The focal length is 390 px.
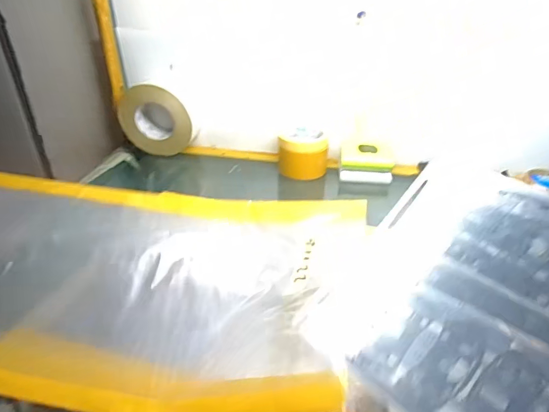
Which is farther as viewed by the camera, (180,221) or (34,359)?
(180,221)

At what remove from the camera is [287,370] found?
302mm

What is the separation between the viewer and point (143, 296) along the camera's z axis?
40.1 cm

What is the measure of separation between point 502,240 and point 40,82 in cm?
99.8

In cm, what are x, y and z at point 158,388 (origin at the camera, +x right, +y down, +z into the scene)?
(-9.5, 15.3, 34.2)

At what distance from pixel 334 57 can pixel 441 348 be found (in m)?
0.705

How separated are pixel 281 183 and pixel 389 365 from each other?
0.562 m

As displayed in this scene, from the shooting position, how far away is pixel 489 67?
729 millimetres

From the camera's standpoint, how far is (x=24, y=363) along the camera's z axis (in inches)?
14.15

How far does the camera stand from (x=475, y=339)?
10.93 inches

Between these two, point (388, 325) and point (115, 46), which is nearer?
point (388, 325)

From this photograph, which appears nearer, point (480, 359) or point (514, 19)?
point (480, 359)

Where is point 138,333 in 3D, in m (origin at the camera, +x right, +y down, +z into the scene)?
(-0.126, 0.120, 0.385)

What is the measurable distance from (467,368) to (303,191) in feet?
1.881

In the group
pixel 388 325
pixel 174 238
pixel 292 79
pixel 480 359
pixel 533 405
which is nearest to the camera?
pixel 533 405

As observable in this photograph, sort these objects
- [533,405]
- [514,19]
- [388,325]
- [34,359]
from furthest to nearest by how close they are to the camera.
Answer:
[514,19]
[34,359]
[388,325]
[533,405]

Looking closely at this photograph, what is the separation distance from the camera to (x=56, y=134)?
1.015 meters

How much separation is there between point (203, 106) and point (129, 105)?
0.159 meters

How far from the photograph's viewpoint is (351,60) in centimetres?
82.8

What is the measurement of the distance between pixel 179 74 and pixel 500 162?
723 mm

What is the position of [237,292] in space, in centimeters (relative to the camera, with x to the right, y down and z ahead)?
(-3.5, 8.7, 40.5)

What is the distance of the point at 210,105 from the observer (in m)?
0.901

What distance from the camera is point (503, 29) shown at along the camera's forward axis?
683 millimetres
